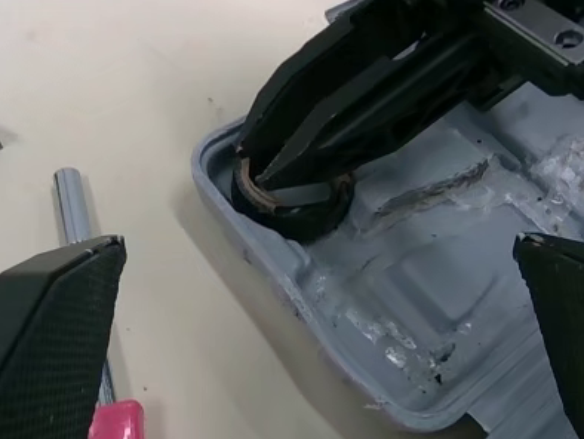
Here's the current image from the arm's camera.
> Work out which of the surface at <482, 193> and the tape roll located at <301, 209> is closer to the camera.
The tape roll located at <301, 209>.
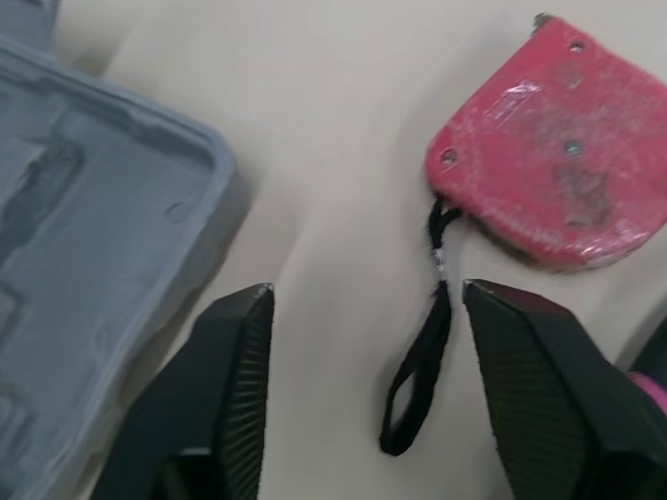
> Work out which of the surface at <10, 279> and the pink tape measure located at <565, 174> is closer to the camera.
The pink tape measure located at <565, 174>.
